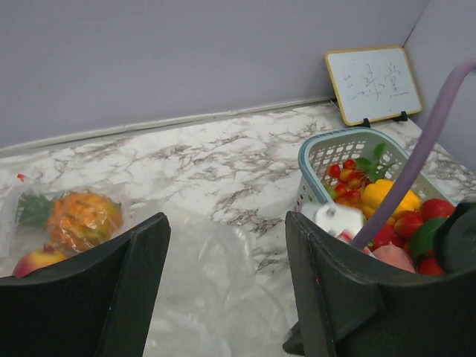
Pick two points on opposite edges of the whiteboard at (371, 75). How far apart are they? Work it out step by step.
Actual size ~ 21.3 cm
Edges: (366, 48), (380, 119)
Size in the image = sqrt((380 - 366)**2 + (119 - 48)**2) = 72 px
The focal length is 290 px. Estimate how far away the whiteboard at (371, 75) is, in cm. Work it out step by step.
Distance = focal length * actual size / size in the image = 290 * 21.3 / 72 = 85.8 cm
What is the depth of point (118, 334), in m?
0.086
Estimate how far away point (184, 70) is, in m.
0.662
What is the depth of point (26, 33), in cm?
49.4
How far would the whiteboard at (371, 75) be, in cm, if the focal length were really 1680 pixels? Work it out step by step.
Distance = focal length * actual size / size in the image = 1680 * 21.3 / 72 = 497.0 cm
